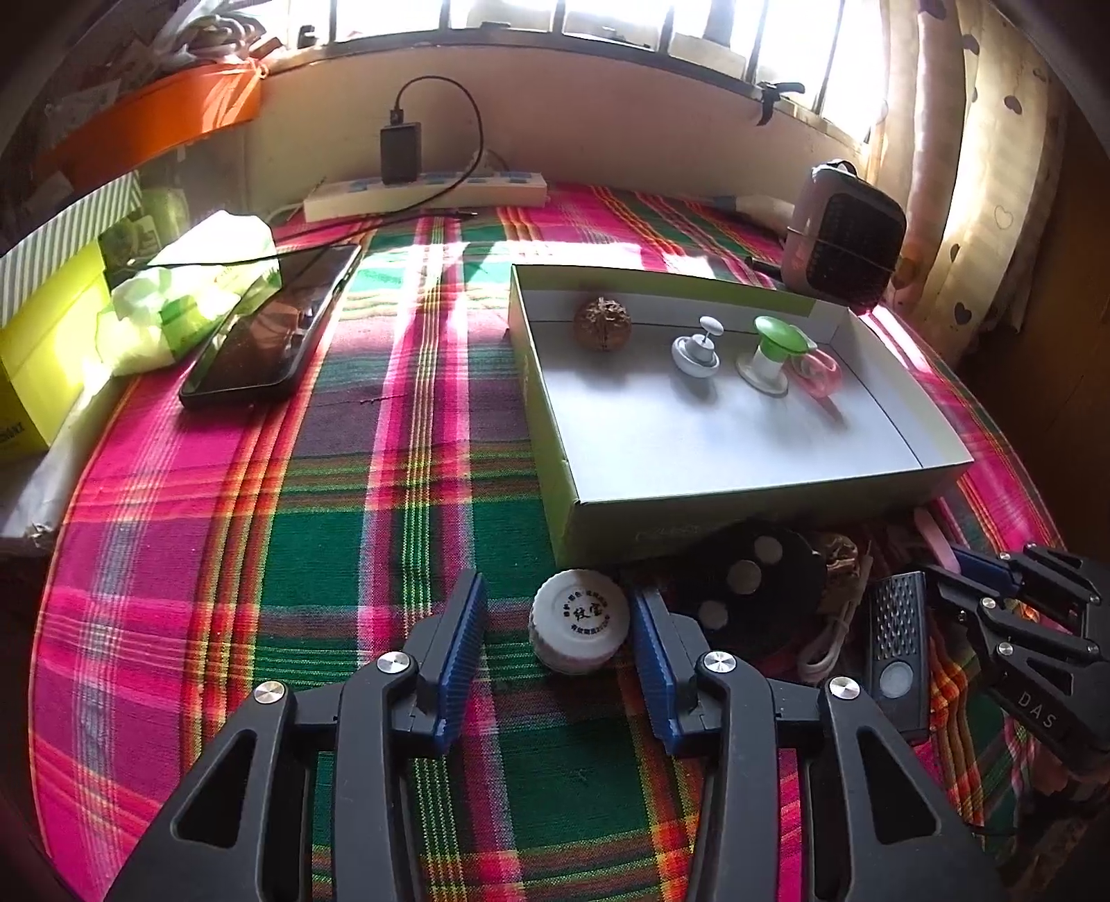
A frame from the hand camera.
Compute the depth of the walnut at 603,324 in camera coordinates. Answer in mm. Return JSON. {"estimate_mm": 194}
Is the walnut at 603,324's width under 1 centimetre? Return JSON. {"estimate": false}
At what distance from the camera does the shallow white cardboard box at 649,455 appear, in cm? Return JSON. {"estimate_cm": 17.0}
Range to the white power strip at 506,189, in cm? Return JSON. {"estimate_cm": 35.7}
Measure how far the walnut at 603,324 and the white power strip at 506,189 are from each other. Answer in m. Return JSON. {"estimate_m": 0.275}
